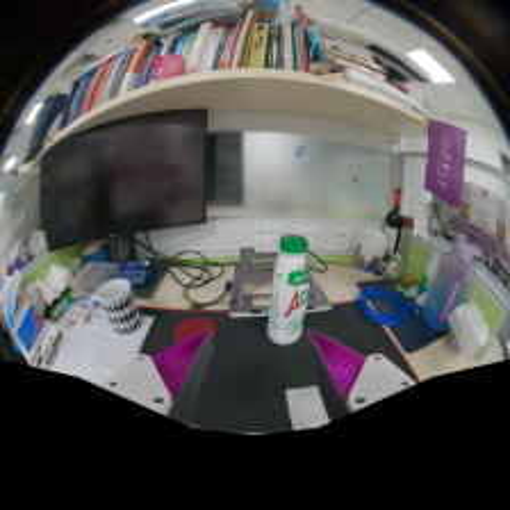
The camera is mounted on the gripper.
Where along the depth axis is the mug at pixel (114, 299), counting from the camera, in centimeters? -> 28.1 cm.
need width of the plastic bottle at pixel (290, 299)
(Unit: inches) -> 2.2 in.
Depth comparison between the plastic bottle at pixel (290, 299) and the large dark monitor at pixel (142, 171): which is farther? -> The large dark monitor.
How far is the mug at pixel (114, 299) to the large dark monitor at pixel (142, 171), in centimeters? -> 32.1 cm.
